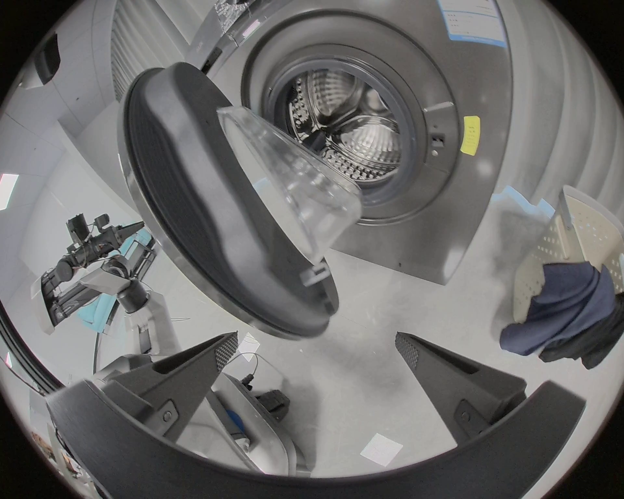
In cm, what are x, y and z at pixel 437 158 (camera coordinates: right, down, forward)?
(18.9, -13.8, 20.1)

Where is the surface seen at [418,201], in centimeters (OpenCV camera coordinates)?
(20.4, -9.3, 28.9)

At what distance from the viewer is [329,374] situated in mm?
468

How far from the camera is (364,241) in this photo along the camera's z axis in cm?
52.4

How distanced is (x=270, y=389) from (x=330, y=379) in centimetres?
23.4

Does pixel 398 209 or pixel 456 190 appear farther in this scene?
pixel 398 209

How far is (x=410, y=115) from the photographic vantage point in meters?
0.177

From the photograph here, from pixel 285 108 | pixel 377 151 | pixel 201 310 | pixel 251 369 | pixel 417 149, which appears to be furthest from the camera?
pixel 201 310

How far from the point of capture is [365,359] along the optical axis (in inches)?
17.86

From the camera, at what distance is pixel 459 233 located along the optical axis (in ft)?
0.904

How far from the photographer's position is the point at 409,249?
1.377 ft

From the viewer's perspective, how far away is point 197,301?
931 mm

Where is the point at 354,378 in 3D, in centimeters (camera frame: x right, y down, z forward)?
(12.7, 39.4, 43.4)

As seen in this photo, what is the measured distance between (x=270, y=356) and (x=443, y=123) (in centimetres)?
78.9

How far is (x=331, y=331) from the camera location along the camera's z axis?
0.551 m

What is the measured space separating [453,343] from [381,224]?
41.7cm

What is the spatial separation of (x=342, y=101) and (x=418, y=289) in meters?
0.680

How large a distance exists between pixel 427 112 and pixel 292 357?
0.724 m

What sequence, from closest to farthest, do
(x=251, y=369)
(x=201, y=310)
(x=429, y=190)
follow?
(x=429, y=190) → (x=251, y=369) → (x=201, y=310)

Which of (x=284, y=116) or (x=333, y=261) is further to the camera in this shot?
(x=333, y=261)

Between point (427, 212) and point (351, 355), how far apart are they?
461mm

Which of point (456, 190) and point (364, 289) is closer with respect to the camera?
point (456, 190)

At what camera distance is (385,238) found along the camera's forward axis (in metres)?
0.445
